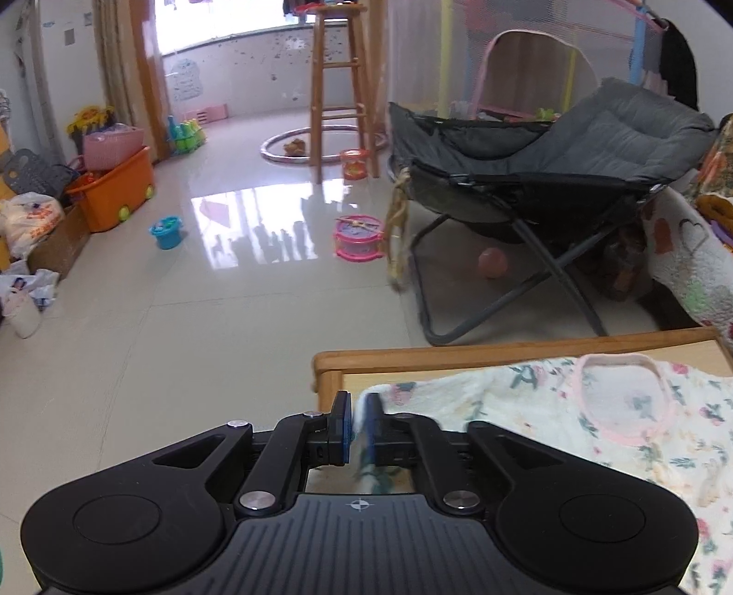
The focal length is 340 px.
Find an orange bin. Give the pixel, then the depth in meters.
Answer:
(117,192), 1.391 meters

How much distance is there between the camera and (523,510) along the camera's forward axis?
4.9 centimetres

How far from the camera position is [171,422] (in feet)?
2.34

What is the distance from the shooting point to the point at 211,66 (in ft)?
9.49

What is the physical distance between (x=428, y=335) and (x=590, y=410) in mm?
651

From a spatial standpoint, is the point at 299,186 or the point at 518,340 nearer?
the point at 518,340

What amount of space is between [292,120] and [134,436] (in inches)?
107.51

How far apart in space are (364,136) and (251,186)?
0.66m

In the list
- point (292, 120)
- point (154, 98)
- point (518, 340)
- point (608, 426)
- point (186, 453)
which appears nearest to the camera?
point (186, 453)

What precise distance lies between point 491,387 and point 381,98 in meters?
1.63

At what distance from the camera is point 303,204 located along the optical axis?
4.865ft

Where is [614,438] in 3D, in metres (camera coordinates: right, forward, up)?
(0.201, 0.210, -0.110)

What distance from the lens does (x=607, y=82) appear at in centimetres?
71.9

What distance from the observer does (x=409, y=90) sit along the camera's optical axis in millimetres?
1259

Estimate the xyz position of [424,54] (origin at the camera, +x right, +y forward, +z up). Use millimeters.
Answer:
(219, 1065, 924)

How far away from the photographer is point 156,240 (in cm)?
132.1

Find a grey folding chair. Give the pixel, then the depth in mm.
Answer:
[550, 155], 853 mm

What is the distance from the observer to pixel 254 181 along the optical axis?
67.76 inches

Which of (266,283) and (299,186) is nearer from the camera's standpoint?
(266,283)
